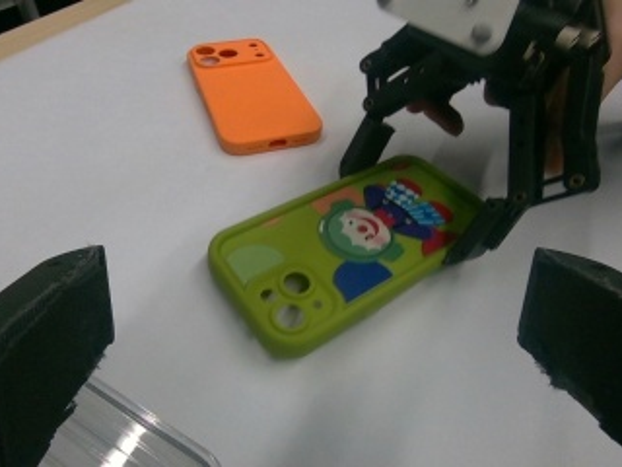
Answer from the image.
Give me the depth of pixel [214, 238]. Close to 216 mm.
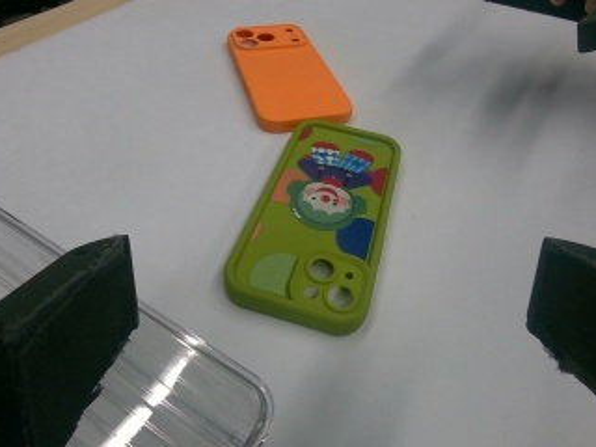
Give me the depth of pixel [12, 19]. Close to 1782 mm.
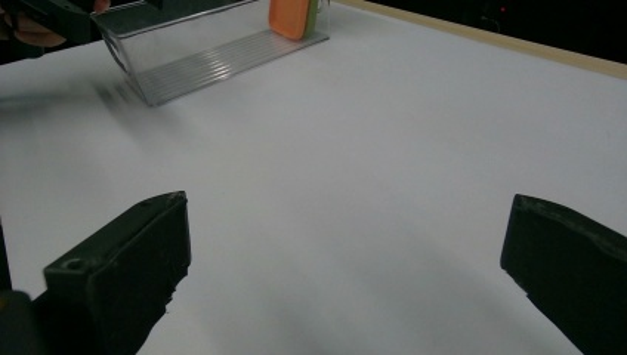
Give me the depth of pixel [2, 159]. Close to 293 mm.
